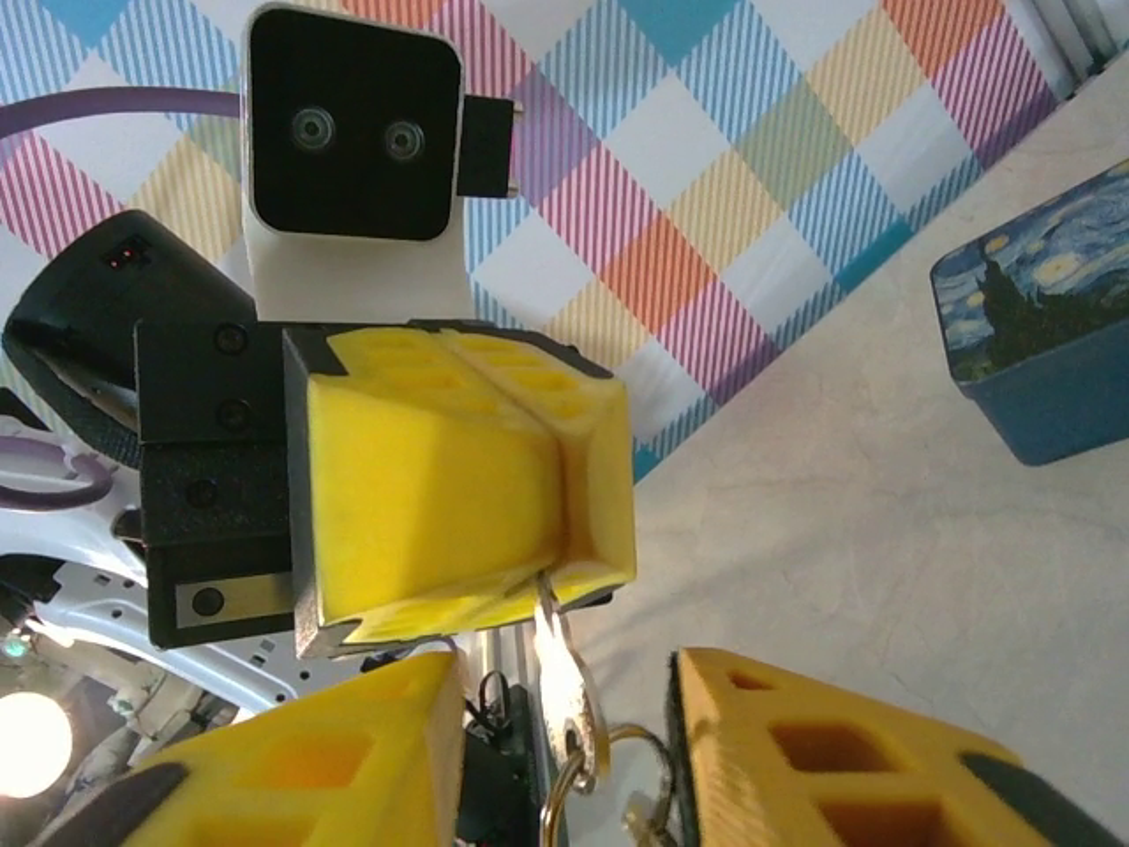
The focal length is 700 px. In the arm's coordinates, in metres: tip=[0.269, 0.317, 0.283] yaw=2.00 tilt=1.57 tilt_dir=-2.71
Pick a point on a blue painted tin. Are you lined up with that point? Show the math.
Blue painted tin: pixel (1032, 295)
Where the gripper would land if lowered vertically: (567, 687)
Error right in the image ≈ 0.167 m
Error up in the image ≈ 0.285 m
Image right, in the arm's axes = (cos(yaw), sin(yaw)) = (cos(2.00), sin(2.00)) = (-0.416, 0.909)
Image up, in the arm's axes = (-sin(yaw), cos(yaw)) = (-0.909, -0.416)
Move = error right × image right + error up × image up = 0.167 × (-0.416, 0.909) + 0.285 × (-0.909, -0.416) = (-0.329, 0.033) m
Goal = tip + move = (0.269, 0.317) + (-0.329, 0.033) = (-0.060, 0.350) m
Length of the move = √((-0.329)² + 0.033²) = 0.331 m
Lined up (within 0.02 m)? 0.331 ≥ 0.02, so no
